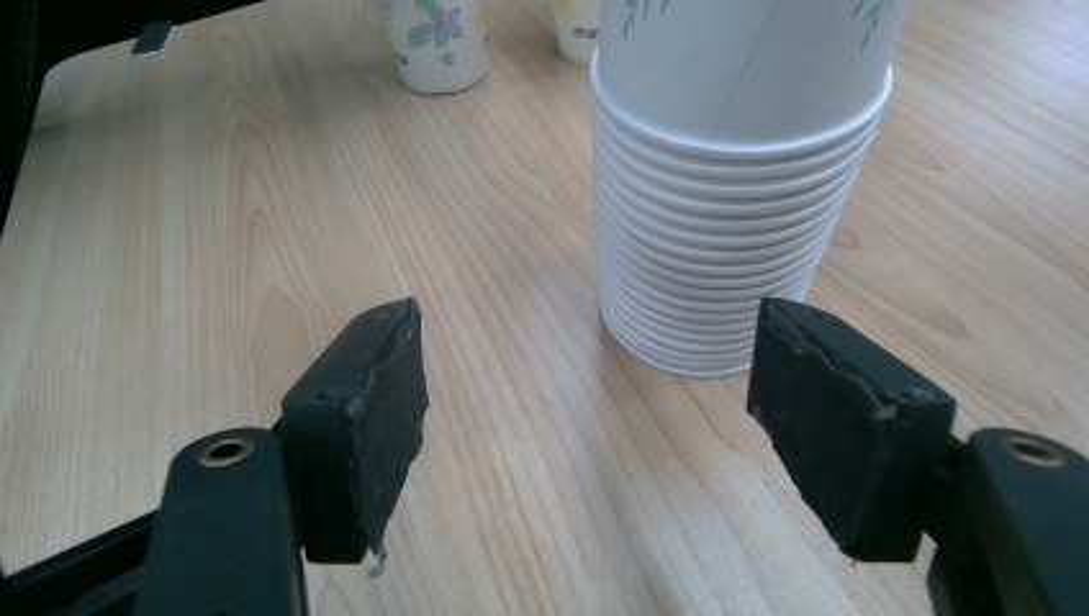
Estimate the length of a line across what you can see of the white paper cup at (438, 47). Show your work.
Actual size ≈ 5.2 cm
Opposite edges: (391, 47), (486, 47)
Apparent size = 486 - 391 = 95 px
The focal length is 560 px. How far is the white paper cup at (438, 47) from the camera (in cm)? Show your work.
Distance from the camera = focal length * actual size / apparent size = 560 * 5.2 / 95 = 30.7 cm
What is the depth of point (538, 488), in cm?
17.4
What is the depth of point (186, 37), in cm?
40.7
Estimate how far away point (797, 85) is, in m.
0.110
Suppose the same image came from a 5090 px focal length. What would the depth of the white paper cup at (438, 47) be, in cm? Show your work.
Distance from the camera = focal length * actual size / apparent size = 5090 * 5.2 / 95 = 278.6 cm
